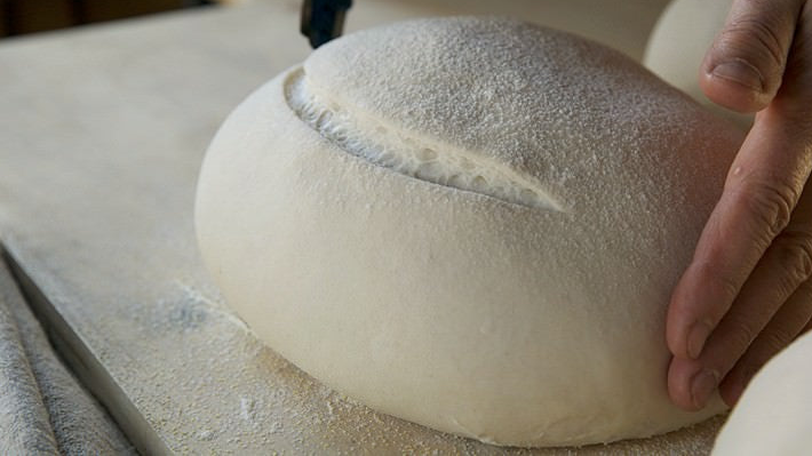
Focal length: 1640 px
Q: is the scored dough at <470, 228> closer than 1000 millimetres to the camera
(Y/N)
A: Y.
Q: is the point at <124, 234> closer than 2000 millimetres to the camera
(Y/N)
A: Y.
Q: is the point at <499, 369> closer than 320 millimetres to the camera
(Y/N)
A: N.
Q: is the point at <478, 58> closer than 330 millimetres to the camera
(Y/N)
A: N.
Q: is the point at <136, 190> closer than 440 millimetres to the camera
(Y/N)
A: N.
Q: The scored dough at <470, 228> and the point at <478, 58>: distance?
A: 9.0 centimetres.
